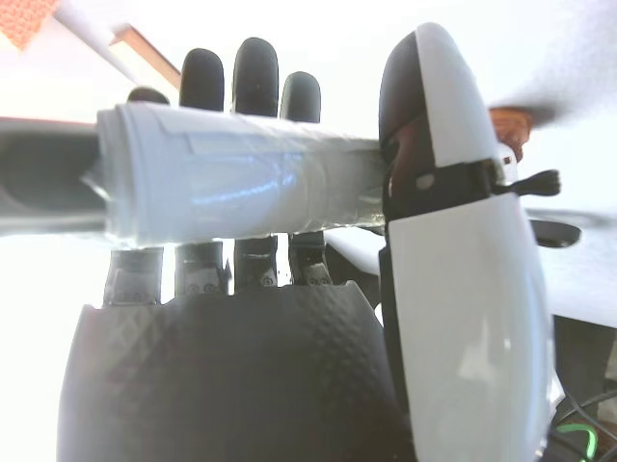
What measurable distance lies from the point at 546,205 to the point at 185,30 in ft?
1.069

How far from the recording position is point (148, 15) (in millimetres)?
217

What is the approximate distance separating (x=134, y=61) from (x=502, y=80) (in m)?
0.282

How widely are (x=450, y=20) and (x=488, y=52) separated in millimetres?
27

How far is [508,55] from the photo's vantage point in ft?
0.508

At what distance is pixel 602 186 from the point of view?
213mm

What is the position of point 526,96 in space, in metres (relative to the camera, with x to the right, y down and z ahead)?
(0.127, -0.089, 0.173)

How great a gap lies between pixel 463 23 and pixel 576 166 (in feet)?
0.446

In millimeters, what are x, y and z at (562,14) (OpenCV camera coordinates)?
(114, -106, 128)

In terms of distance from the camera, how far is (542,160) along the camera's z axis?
214mm

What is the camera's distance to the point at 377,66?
0.194 m

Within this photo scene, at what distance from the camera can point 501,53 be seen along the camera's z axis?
155 millimetres

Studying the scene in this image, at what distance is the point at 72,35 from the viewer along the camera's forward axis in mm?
267

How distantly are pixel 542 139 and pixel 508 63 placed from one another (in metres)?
0.067

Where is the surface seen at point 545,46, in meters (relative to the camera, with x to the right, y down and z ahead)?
(0.117, -0.100, 0.143)

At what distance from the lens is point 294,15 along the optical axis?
0.590 feet

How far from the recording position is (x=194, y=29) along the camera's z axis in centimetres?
21.7
